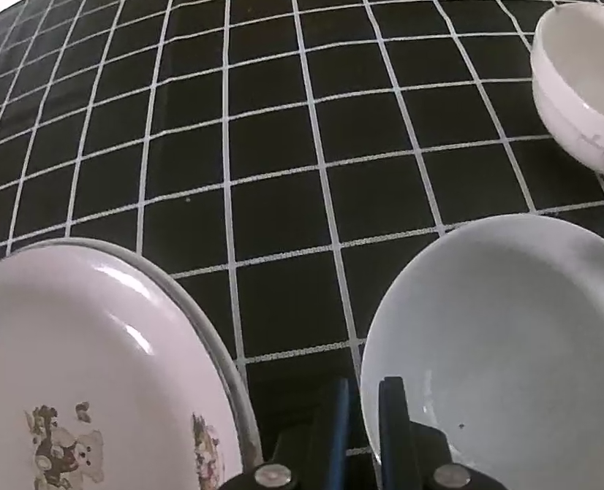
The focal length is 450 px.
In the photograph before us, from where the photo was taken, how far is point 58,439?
0.172m

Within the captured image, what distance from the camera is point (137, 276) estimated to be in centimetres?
16.9

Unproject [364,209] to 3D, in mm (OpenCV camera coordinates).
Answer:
(30, -17, 219)

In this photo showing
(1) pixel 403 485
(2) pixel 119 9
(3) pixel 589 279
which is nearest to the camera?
(1) pixel 403 485

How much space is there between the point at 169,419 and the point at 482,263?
139mm

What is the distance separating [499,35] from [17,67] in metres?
0.402

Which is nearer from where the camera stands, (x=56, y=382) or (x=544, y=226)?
(x=544, y=226)

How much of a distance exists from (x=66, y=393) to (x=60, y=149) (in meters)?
0.168

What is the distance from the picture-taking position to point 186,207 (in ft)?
0.765

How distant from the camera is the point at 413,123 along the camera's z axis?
0.239 m

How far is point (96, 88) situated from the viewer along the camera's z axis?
28.9cm

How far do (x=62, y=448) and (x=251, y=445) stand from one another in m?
0.104

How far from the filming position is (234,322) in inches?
7.99

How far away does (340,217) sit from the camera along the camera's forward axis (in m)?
0.218

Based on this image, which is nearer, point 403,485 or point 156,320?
point 403,485

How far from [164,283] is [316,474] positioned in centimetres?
10.6

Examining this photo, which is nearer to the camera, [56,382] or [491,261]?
[491,261]

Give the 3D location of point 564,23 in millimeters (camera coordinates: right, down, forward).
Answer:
(139, -126, 194)

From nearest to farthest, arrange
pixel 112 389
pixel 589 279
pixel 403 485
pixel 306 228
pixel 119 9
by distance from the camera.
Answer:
pixel 403 485, pixel 589 279, pixel 112 389, pixel 306 228, pixel 119 9

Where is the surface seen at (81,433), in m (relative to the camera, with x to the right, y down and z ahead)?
(-0.102, 0.082, 0.173)

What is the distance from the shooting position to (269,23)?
0.957 feet

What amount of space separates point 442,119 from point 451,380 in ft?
0.486

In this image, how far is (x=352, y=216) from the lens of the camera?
218mm
